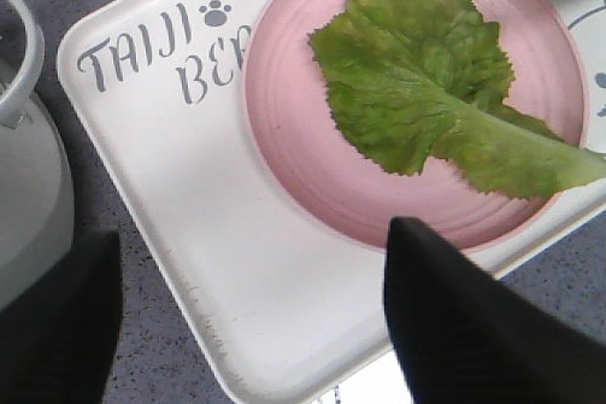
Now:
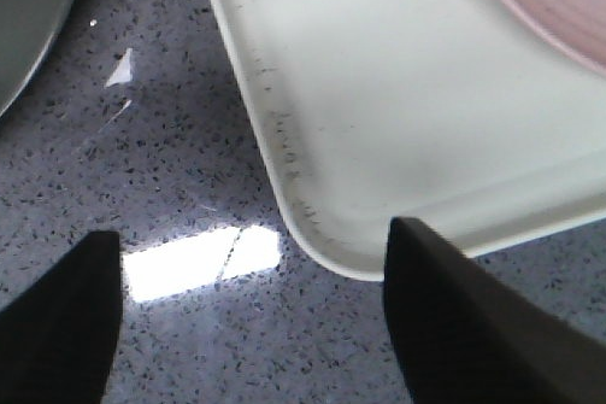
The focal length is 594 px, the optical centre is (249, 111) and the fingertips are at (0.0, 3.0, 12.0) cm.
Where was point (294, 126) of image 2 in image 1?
[217, 321]
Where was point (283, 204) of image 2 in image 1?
[219, 376]
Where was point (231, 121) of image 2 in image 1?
[177, 327]
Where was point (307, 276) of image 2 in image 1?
out of view
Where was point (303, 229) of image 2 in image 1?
[235, 391]
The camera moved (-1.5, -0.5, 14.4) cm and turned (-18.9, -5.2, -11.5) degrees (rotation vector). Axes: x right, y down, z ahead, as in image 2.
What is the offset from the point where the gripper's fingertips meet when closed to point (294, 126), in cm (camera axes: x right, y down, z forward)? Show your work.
Same point in image 1: (217, 321)
Lens distortion: small
Corrected for the turn = (217, 321) rotated by (18.9, 5.2, 11.5) degrees = (252, 113)
Disparity in x = 252 - 294 = -42 px
Pixels from centre = 252 - 249 = 3 px
Depth = (focal length * move right - pixels from centre * move ahead) / disparity = (594 * (-1.5) - 3 * 14.4) / (-42) = (-891 - 43.2) / (-42) = -934.2 / (-42) = 22.2 cm
Right of the camera = (x - centre x) * depth / focal length = (294 - 249) * 22.2 / 594 = 1.7 cm
Down from the camera = (y - centre y) * depth / focal length = (126 - 111) * 22.2 / 594 = 0.6 cm
From the fingertips = (right, down, depth) - fingertips = (1.7, 0.6, 22.2) - (0.0, 3.0, 12.0) = (1.7, -2.4, 10.2) cm
Between the fingers? no
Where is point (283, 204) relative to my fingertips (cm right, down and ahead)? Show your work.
Same point in image 1: (219, 376)
Lens distortion: small
Corrected for the turn = (219, 376) rotated by (18.9, 5.2, 11.5) degrees = (244, 160)
Disparity in y = 160 - 204 = -44 px
Pixels from centre = 160 - 111 = 49 px
Depth = (focal length * move down - pixels from centre * move ahead) / disparity = (594 * (-0.5) - 49 * 14.4) / (-44) = (-297 - 705.6) / (-44) = -1002.6 / (-44) = 22.8 cm
Right of the camera = (x - centre x) * depth / focal length = (283 - 249) * 22.8 / 594 = 1.3 cm
Down from the camera = (y - centre y) * depth / focal length = (204 - 111) * 22.8 / 594 = 3.6 cm
From the fingertips = (right, down, depth) - fingertips = (1.3, 3.6, 22.8) - (0.0, 3.0, 12.0) = (1.3, 0.6, 10.8) cm
Between the fingers? no
